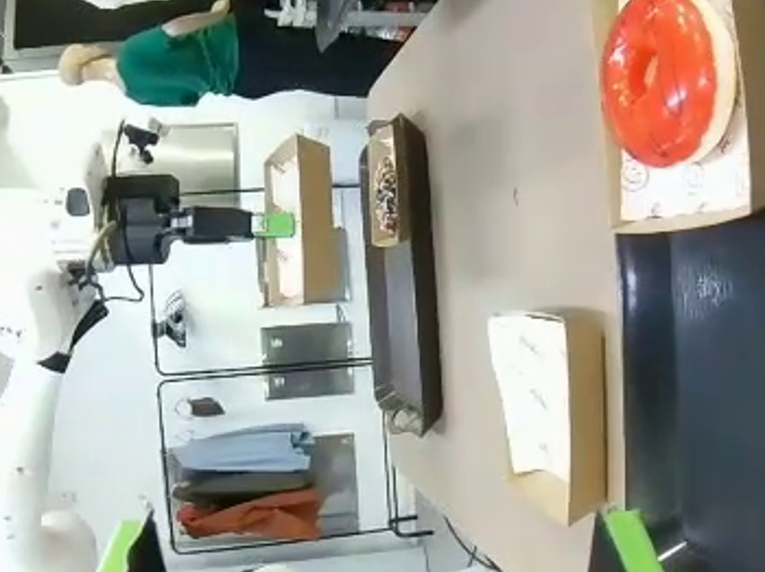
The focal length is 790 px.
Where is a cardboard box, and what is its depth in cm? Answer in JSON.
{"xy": [527, 337], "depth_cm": 59.7}
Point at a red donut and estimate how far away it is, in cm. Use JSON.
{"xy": [669, 53], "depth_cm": 33.8}
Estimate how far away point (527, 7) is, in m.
0.58
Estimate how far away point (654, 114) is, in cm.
35.4
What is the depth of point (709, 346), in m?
0.39
